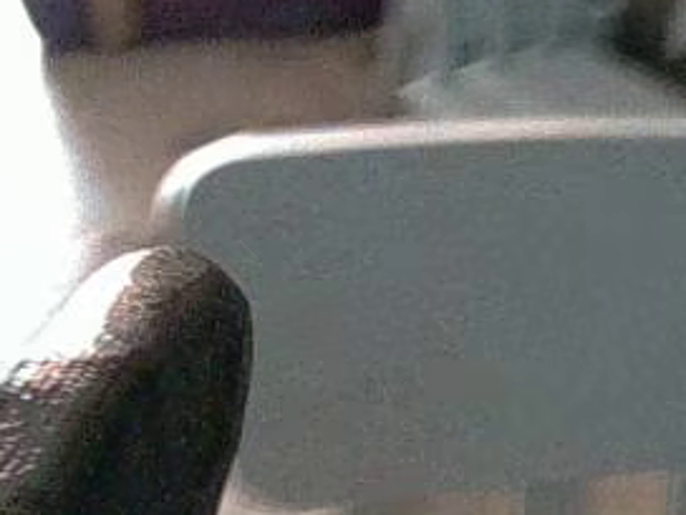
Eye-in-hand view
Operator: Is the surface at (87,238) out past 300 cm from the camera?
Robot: No
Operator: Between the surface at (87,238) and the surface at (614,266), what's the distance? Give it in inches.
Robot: Roughly 44 in.
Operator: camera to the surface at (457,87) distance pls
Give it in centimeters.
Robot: Close to 127 cm.
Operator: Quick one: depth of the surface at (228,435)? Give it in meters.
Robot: It's 0.10 m away.
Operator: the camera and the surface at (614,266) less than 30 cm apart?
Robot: No
